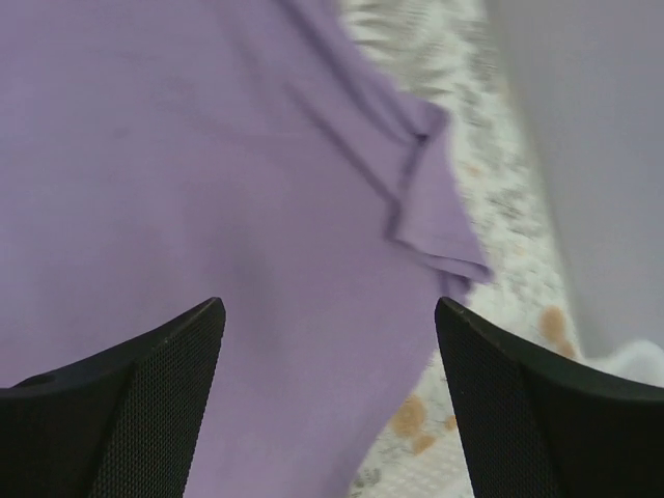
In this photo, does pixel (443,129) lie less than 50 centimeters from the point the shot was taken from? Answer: Yes.
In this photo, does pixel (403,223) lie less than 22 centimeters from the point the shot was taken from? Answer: No.
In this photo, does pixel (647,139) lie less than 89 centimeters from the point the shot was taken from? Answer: Yes.
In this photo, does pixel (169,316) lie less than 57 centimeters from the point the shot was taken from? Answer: Yes.
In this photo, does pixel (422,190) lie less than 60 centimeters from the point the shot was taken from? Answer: Yes.
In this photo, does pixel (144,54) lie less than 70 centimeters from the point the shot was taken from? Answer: Yes.
